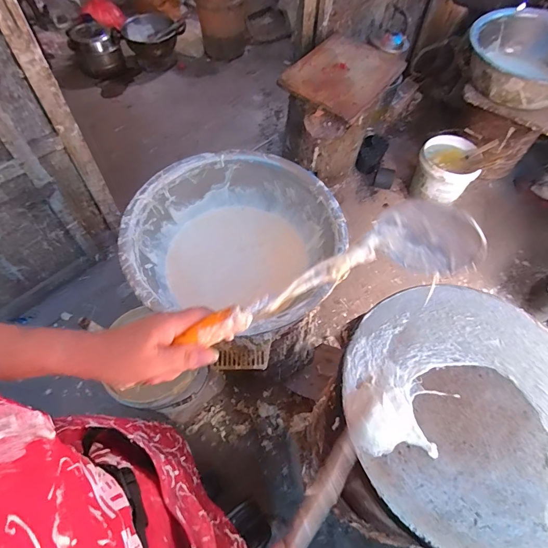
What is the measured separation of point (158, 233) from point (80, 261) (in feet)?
2.555

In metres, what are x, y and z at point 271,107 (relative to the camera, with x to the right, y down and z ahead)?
(-0.014, -0.990, 2.173)

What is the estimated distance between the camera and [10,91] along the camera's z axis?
1038mm

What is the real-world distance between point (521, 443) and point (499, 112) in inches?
62.32

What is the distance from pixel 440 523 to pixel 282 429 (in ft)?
2.801

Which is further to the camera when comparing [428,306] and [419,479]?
[428,306]

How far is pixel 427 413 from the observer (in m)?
0.487

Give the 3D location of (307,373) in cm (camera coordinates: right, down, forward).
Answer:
(12.0, 35.6, 131.0)

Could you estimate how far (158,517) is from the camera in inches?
14.93

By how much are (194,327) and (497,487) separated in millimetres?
417

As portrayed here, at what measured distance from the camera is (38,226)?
1.279 m

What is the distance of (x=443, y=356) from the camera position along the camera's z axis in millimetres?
527

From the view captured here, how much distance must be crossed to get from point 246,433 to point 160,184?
0.853m

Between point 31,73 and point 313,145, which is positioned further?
point 313,145

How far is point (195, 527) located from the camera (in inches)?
17.14

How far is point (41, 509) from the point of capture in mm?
218

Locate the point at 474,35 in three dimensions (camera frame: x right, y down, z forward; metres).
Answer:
(0.867, -1.031, 1.583)

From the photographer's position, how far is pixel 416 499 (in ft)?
1.453

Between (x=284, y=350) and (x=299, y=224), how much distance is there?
0.354 m

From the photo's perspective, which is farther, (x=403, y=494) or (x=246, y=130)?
(x=246, y=130)

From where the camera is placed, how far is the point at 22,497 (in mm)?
211

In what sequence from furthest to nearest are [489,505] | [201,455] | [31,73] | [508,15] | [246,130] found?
[246,130]
[508,15]
[201,455]
[31,73]
[489,505]

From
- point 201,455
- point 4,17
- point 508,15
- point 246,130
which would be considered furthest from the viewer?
point 246,130
